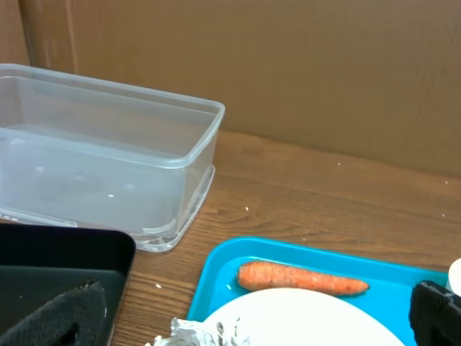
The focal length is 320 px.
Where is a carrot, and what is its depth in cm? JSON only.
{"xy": [263, 276], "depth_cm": 28.5}
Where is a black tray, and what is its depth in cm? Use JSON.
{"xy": [12, 264], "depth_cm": 27.9}
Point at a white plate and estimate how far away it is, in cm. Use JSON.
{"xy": [300, 320], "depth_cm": 27.0}
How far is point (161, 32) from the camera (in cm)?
54.7
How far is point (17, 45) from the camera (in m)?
0.566
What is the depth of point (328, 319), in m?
0.273
